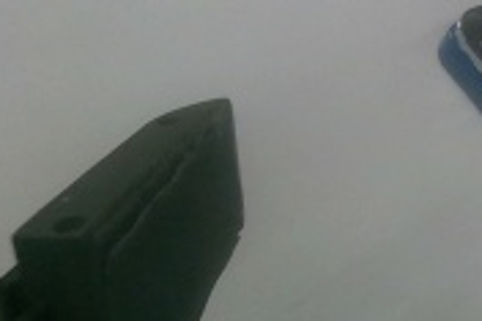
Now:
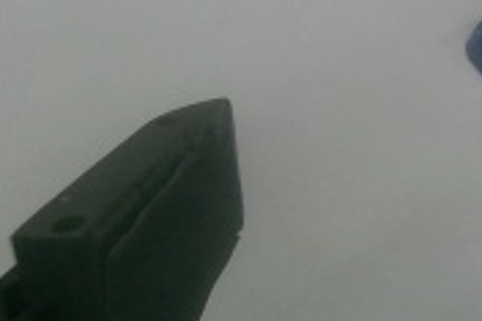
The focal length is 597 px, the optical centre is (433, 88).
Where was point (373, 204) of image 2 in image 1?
[335, 218]
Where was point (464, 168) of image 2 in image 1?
[433, 180]
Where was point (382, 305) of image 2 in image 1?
out of view
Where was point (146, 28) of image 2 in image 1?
[101, 29]
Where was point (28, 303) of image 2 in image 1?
on the gripper
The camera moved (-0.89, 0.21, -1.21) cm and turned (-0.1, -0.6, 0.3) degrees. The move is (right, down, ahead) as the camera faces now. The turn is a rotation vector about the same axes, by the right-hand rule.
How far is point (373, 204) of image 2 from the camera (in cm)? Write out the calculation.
Match in image 1: (335, 218)
Lens distortion: small
Without the rotation = (335, 218) rotated by (0.1, 0.6, -0.3) degrees = (342, 217)
Parallax in x = 342 - 373 = -31 px
Pixels from centre = 342 - 433 = -91 px
Depth = (focal length * move right - pixels from centre * move ahead) / parallax = (597 * (-0.89) - (-91) * (-1.21)) / (-31) = (-531.33 - 110.11) / (-31) = -641.44 / (-31) = 20.7 cm
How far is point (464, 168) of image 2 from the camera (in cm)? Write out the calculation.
Match in image 1: (433, 180)
Lens distortion: small
Without the rotation = (433, 180) rotated by (0.1, 0.6, -0.3) degrees = (440, 179)
Parallax in x = 440 - 464 = -24 px
Pixels from centre = 440 - 433 = 7 px
Depth = (focal length * move right - pixels from centre * move ahead) / parallax = (597 * (-0.89) - 7 * (-1.21)) / (-24) = (-531.33 - (-8.47)) / (-24) = -522.86 / (-24) = 21.8 cm
